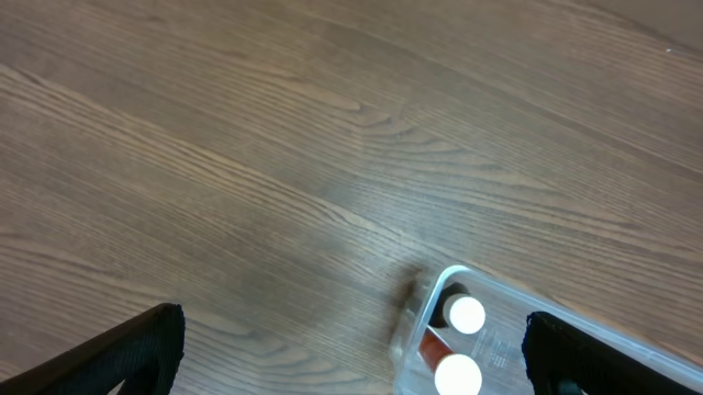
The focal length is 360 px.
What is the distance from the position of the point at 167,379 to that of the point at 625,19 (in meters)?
0.616

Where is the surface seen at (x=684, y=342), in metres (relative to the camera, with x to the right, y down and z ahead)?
(0.395, 0.172, 0.422)

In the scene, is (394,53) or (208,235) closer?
(208,235)

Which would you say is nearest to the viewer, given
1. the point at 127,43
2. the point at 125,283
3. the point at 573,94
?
the point at 125,283

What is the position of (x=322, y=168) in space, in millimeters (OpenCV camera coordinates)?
(-35, -34, 409)

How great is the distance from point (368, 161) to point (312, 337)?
0.673ft

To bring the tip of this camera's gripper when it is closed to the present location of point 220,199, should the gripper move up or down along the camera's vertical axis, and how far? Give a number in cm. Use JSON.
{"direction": "up", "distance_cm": 3.3}

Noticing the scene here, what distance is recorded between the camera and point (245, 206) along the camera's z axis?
0.397 metres

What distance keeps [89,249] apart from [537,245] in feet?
1.648

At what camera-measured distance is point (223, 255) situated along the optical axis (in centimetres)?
38.9

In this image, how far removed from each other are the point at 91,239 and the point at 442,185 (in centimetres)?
39.1

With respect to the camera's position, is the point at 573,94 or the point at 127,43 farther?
the point at 573,94

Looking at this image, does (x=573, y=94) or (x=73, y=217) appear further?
(x=573, y=94)

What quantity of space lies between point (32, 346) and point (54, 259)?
0.089 m

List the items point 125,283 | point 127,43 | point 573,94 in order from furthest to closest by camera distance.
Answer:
point 573,94, point 127,43, point 125,283

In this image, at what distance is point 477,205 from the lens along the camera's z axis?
1.378 ft

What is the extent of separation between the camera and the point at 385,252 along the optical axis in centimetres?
40.4

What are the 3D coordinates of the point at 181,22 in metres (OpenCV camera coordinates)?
(-0.201, -0.207, 0.416)

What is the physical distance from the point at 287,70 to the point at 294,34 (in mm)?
47

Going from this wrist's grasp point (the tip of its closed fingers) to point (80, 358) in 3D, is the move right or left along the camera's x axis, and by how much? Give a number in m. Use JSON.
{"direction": "left", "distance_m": 0.048}

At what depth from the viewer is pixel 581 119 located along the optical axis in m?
0.444

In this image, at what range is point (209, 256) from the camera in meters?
0.388

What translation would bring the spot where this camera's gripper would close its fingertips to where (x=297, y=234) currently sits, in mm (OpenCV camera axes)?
(-61, 6, 303)

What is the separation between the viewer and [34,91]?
39.3cm

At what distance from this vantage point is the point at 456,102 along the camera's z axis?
1.420 feet

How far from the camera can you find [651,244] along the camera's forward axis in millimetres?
433

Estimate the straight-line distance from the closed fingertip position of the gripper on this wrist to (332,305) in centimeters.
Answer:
31.0
